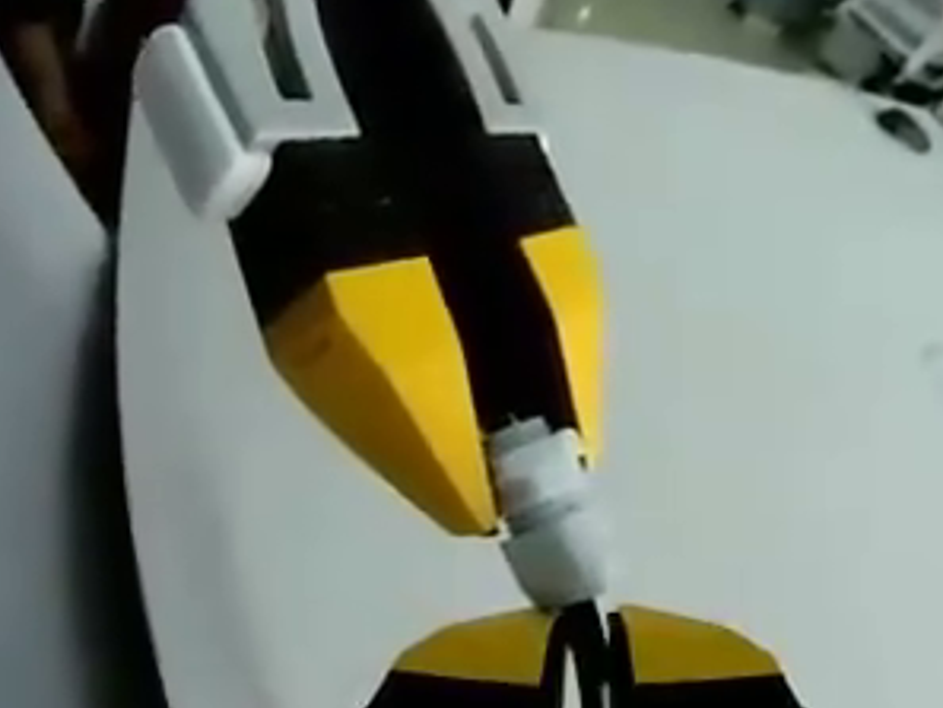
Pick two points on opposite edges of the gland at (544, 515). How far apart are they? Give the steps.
Physical size ≈ 1.6 cm
Edge pixels: (500, 521), (595, 509)
Apparent size = √((595 - 500)² + (521 - 509)²) = 96 px
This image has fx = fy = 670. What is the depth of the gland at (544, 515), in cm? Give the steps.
Depth = focal length × physical size / apparent size = 670 × 1.6 / 96 = 11.2 cm
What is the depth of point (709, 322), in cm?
44.5
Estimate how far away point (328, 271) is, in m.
0.093
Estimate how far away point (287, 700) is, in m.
0.207
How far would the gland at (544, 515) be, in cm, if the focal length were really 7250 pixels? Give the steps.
Depth = focal length × physical size / apparent size = 7250 × 1.6 / 96 = 120.8 cm
